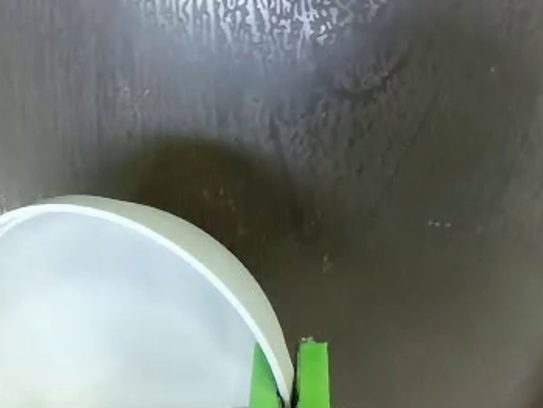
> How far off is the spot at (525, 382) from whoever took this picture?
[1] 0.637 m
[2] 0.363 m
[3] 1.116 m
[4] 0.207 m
[4] 0.207 m
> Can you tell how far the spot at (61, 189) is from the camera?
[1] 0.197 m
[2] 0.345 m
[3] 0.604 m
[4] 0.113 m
[1] 0.197 m
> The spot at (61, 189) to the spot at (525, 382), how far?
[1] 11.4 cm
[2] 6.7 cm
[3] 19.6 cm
[3] 19.6 cm
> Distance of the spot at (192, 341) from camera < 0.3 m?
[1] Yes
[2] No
[1] Yes
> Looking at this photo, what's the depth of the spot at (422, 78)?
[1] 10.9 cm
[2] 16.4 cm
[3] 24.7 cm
[2] 16.4 cm
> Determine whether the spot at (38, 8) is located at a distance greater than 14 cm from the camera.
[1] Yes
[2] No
[1] Yes
